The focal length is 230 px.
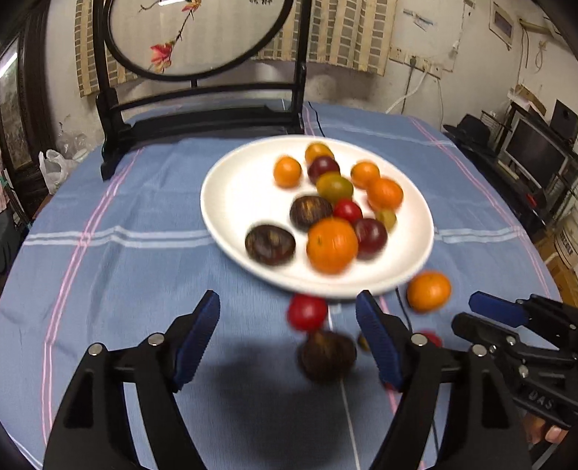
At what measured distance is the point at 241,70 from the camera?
0.790m

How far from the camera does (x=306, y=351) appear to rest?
14.2 centimetres

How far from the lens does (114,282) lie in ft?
0.557

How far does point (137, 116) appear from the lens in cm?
44.8

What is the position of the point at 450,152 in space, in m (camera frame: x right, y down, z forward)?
(0.401, -0.206, 0.432)

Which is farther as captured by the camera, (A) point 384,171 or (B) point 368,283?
(A) point 384,171

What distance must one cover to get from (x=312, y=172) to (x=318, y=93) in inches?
34.87

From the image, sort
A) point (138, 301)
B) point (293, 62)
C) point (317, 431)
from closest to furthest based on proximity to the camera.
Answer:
point (317, 431)
point (138, 301)
point (293, 62)

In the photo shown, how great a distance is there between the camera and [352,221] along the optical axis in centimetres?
21.5

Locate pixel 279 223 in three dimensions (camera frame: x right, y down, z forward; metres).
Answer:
(-0.009, -0.012, 0.234)

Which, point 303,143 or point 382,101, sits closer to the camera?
point 303,143

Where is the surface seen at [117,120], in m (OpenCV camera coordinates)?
(-0.311, -0.209, 0.286)

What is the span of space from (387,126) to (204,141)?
17.03 inches

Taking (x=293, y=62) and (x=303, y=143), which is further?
(x=293, y=62)

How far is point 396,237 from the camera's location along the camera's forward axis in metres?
0.230

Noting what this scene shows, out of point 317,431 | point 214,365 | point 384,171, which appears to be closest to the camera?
point 317,431

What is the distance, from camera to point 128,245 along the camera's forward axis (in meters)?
0.200

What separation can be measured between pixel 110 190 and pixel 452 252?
1.566 ft

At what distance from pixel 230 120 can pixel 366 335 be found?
14.43 inches

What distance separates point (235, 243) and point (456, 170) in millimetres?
468

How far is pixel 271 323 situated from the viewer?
0.167 metres

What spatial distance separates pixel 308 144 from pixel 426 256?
0.226 meters

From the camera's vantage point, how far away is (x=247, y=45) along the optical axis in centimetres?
25.1
